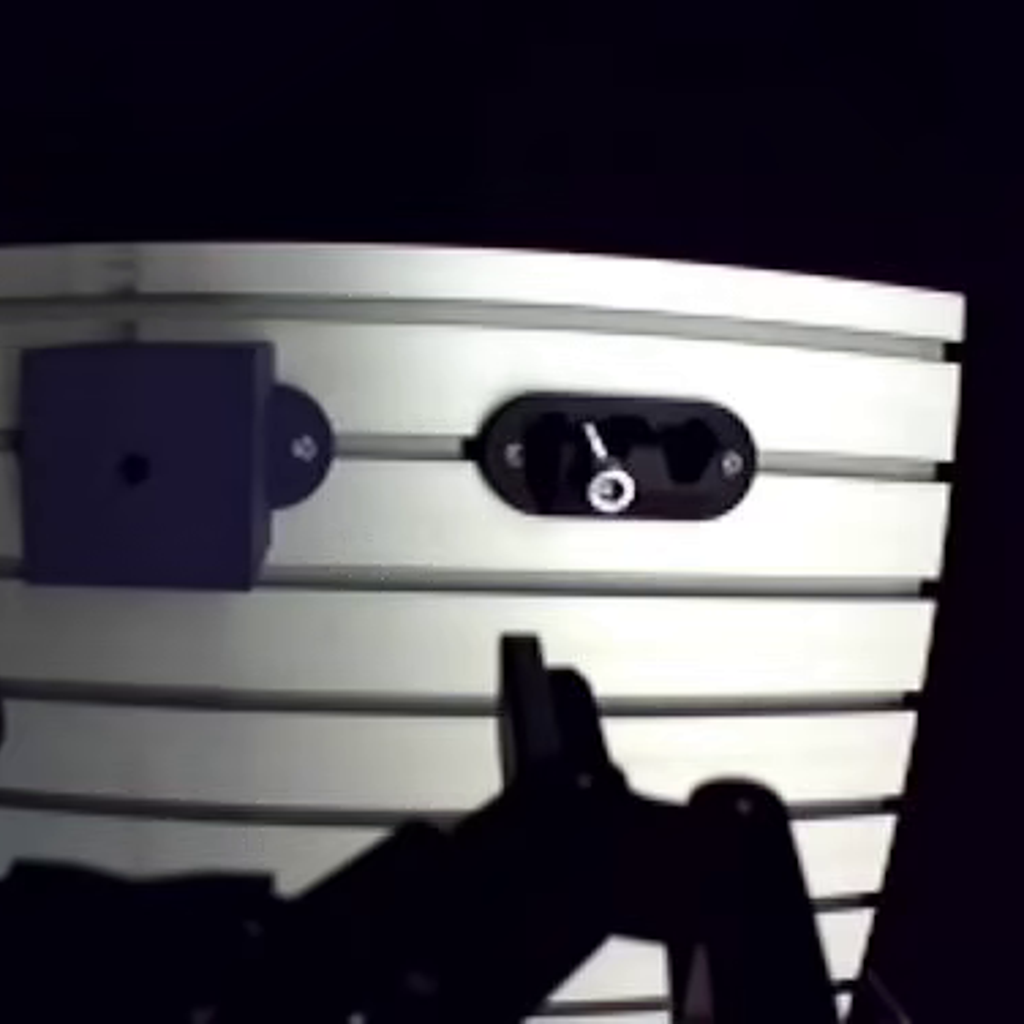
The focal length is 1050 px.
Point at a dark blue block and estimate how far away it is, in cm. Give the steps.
Pixel: (142, 415)
Edge pixels: (147, 344), (147, 584)
Size in the image = 584 - 344 = 240 px
Physical size: about 7.4 cm
Depth = focal length * physical size / size in the image = 1050 * 7.4 / 240 = 32.4 cm
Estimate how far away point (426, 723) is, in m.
0.41
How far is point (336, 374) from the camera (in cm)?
37.7
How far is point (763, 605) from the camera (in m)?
0.40
